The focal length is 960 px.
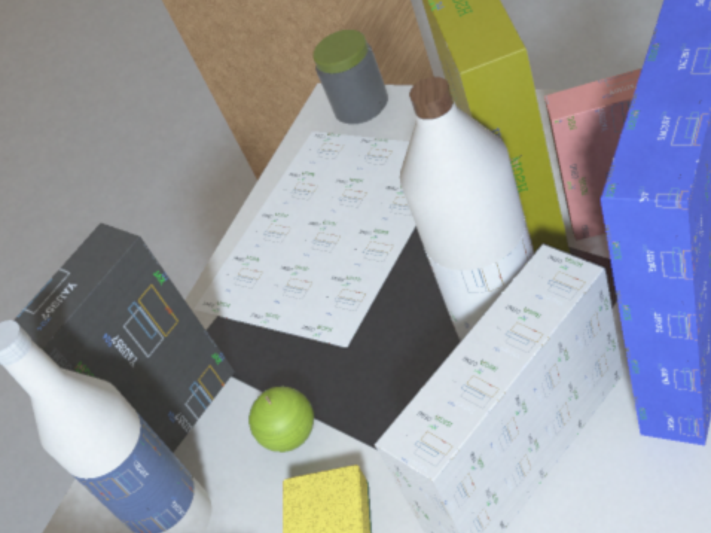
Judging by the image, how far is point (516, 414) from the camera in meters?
0.750

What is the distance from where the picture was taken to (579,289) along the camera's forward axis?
76.3cm

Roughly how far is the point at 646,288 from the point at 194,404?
0.493 metres

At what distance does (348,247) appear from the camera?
1.090 m

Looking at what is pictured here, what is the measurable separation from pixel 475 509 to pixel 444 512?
0.033 m

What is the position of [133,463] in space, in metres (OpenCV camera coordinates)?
(-0.188, 0.167, 0.801)

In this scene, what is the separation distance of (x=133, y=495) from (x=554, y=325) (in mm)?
385

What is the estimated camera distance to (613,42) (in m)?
2.608

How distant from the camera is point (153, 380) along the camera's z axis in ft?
3.033

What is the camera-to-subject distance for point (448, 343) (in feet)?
3.148

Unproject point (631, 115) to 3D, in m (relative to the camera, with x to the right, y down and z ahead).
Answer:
(0.186, -0.101, 0.665)

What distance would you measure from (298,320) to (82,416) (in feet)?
1.081

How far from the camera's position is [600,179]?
0.936 m

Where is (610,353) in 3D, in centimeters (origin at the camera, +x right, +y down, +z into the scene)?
(22.0, 7.5, 83.8)

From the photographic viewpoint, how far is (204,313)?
109.5cm

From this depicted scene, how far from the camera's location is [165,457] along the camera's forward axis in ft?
2.773
